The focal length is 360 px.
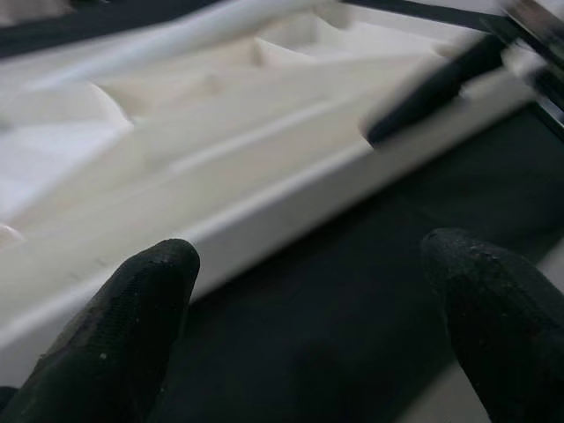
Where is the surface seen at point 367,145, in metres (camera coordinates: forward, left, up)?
(0.209, -0.048, 0.038)

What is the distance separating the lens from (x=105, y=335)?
61 mm

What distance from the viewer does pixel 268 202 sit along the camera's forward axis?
0.575 ft

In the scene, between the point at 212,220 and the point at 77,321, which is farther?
the point at 212,220

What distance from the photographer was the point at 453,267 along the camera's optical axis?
83 millimetres

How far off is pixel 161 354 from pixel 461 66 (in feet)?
0.628

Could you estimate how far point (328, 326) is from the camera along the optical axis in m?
0.202

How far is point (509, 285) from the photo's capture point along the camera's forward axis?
0.068m

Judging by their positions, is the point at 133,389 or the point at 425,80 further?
the point at 425,80

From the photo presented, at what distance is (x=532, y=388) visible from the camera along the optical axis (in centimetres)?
6.1

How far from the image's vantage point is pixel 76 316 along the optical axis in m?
0.068

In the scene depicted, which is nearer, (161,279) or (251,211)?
(161,279)

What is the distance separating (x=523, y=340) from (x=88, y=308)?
79 mm

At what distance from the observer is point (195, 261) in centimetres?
9.9

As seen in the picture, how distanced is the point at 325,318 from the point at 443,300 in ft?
0.405

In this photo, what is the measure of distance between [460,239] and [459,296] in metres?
0.015

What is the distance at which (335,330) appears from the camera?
0.657 feet

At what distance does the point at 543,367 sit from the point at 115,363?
7.1 centimetres

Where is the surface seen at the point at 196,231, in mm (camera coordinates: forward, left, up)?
(152, 38, -9)

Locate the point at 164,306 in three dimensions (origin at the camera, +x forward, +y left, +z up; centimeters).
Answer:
(7.8, 2.6, -2.1)
